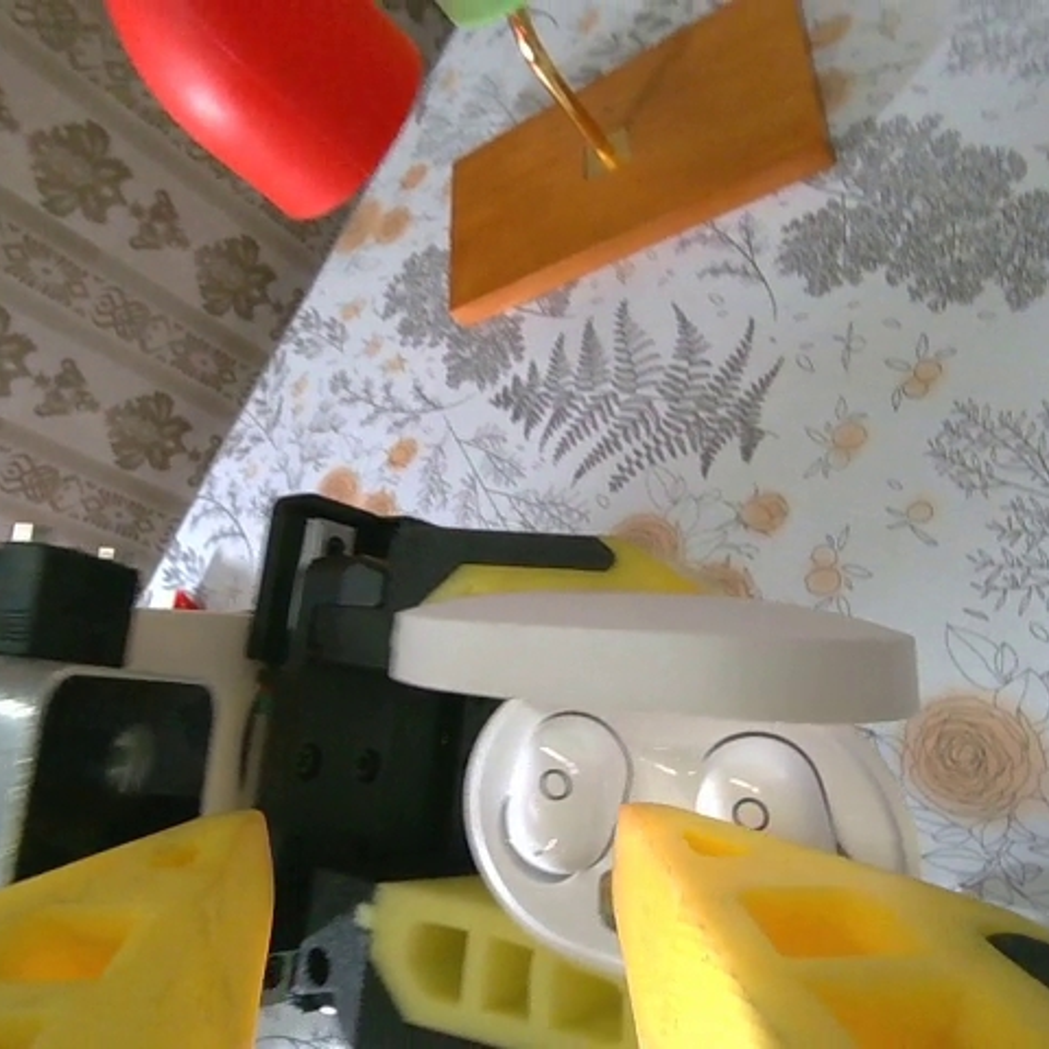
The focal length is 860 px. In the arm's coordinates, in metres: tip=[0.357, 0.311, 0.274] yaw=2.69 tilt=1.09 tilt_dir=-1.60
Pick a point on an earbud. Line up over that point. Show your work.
Earbud: pixel (759, 785)
Going straight down, the gripper lands at: (587, 873)
Offset right in the image ~ 0.026 m
Offset up in the image ~ 0.007 m
Image right, in the arm's axes = (cos(yaw), sin(yaw)) = (cos(2.69), sin(2.69)) = (-0.900, 0.436)
Image up, in the arm's axes = (-sin(yaw), cos(yaw)) = (-0.436, -0.900)
Move = offset right * image right + offset up * image up = 0.026 * (-0.900, 0.436) + 0.007 * (-0.436, -0.900) = (-0.026, 0.005) m
New position = tip + move = (0.357, 0.311) + (-0.026, 0.005) = (0.331, 0.316) m
Length of the move = sqrt((-0.026)**2 + 0.005**2) = 0.026 m
Lined up already (within 0.02 m)? 0.026 >= 0.02, so no
